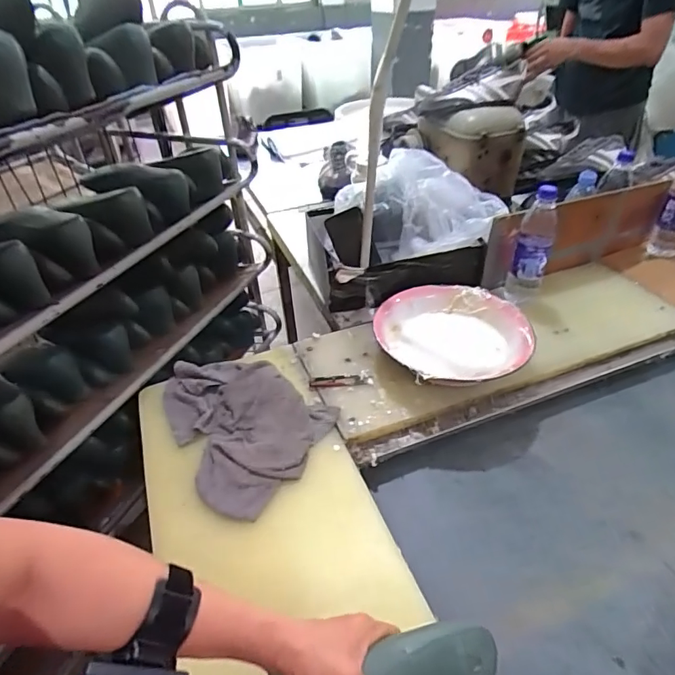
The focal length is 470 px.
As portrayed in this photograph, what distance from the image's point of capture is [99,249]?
763mm

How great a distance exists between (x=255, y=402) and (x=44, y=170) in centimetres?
84.1

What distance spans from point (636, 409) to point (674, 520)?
0.644ft

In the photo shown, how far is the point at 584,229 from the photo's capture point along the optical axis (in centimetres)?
89.3

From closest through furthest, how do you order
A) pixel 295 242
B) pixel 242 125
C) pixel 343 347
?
pixel 343 347, pixel 295 242, pixel 242 125

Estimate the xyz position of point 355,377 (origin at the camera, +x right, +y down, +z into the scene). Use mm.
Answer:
(29, 64, 760)

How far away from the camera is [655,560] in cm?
56.9

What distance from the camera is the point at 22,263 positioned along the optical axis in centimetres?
63.0

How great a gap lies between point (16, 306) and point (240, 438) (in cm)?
36.1

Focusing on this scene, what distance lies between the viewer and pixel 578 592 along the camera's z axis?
21.65 inches

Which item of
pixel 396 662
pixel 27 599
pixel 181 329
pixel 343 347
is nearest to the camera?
pixel 27 599

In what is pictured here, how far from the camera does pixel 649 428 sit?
28.76 inches

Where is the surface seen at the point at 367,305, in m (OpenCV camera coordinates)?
(0.060, -0.063, 0.919)

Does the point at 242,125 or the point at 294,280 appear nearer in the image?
the point at 242,125

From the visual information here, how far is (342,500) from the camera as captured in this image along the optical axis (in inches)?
23.14

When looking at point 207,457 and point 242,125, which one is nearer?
point 207,457

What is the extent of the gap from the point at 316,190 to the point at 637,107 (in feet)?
3.114

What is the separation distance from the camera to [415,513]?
0.648 m

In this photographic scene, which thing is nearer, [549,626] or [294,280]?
[549,626]

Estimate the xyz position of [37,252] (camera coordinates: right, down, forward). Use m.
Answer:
(-0.435, -0.123, 0.681)

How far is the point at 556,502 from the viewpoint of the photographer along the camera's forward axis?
0.640m

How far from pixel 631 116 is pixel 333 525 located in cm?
145.7

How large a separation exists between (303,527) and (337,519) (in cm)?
4.3
